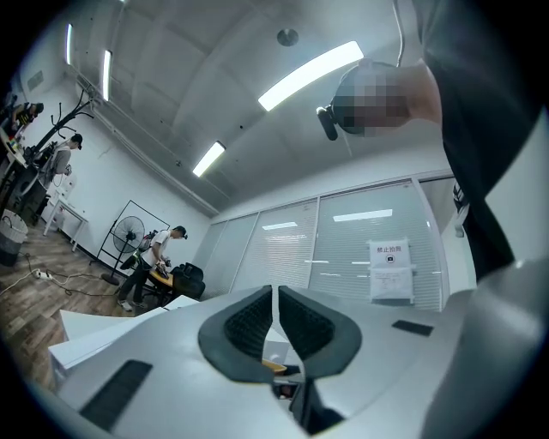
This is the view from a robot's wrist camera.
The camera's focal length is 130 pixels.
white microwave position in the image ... white microwave not visible
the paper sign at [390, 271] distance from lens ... 0.8m
